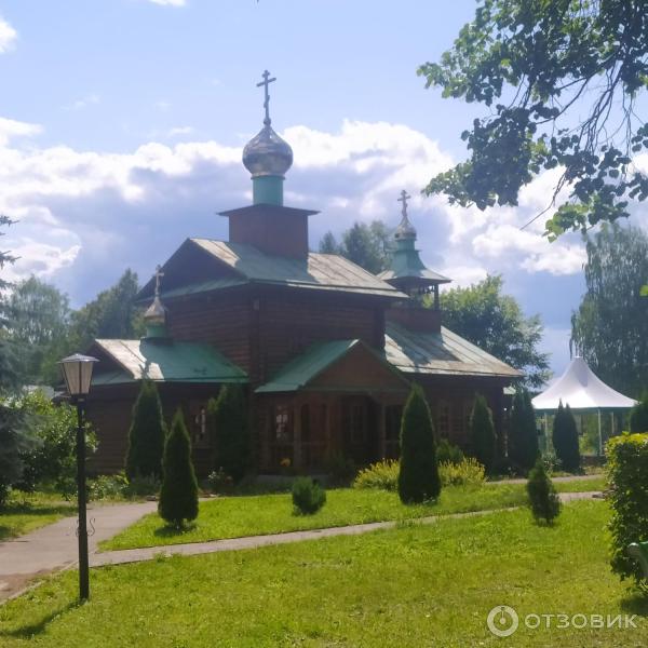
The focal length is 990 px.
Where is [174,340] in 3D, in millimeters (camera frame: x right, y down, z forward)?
(-4327, 484, 28781)

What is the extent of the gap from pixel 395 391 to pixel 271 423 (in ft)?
11.5

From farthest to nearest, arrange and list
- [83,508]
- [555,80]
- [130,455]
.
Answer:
[130,455] > [83,508] > [555,80]

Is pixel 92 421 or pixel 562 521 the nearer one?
pixel 562 521

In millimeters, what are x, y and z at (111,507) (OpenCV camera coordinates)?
(-4369, 3769, 20484)

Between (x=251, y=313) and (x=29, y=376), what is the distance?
10124 mm

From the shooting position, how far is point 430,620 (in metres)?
8.82

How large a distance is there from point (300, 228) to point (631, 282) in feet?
80.5

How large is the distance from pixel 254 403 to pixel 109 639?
58.7 feet

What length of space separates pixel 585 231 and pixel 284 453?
1805 cm

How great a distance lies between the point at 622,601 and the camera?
30.1ft

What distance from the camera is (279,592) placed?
10320mm

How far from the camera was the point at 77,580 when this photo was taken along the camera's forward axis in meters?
11.4

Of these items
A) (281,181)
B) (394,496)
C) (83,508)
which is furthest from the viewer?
(281,181)

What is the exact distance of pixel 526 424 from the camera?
3186 centimetres

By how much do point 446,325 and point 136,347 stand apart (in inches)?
1279

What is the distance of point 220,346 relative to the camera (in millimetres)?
27828

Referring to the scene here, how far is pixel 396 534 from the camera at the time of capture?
47.1ft

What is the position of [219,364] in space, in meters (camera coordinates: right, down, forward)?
(-2.85, 1.11, 27.17)

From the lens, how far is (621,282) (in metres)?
49.7

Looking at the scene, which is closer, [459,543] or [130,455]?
[459,543]

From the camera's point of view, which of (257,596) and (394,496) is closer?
(257,596)

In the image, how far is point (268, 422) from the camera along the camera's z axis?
86.7 ft
